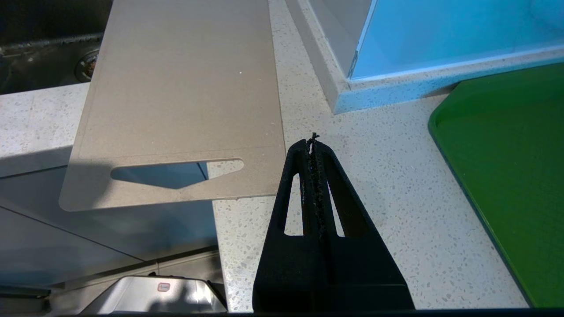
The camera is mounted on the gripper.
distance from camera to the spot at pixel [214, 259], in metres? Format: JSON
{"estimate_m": 1.026}
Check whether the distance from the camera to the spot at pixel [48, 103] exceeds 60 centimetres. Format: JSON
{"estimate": false}
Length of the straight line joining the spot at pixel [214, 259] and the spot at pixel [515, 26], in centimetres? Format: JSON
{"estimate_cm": 101.3}
